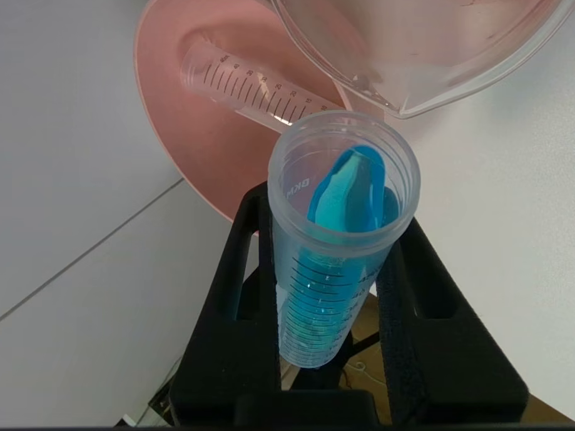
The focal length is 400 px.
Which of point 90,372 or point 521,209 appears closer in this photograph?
point 521,209

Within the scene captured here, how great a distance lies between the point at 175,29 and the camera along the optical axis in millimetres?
218

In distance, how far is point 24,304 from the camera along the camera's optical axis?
341mm

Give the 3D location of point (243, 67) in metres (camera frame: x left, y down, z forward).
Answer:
(0.025, -0.085, 0.229)

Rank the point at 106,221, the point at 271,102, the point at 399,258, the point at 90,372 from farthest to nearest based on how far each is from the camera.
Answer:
the point at 90,372, the point at 106,221, the point at 271,102, the point at 399,258

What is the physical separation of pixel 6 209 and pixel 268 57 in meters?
0.210

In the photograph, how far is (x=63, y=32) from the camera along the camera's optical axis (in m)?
0.250

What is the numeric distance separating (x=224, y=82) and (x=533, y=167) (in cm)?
17.6

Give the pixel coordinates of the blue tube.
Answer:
[339, 237]

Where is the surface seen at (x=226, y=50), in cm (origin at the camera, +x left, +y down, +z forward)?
(3.6, -9.7, 23.6)

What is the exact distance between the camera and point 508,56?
0.306 ft

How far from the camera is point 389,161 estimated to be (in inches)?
4.00

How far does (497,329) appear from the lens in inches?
12.00

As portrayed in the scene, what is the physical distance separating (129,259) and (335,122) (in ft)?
1.281

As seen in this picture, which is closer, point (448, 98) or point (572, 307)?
point (448, 98)

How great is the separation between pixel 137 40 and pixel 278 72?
8.2cm

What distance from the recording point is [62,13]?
0.243 metres

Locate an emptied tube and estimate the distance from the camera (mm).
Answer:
[252,93], 229 mm

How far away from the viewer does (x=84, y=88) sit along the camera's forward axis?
28.3 cm
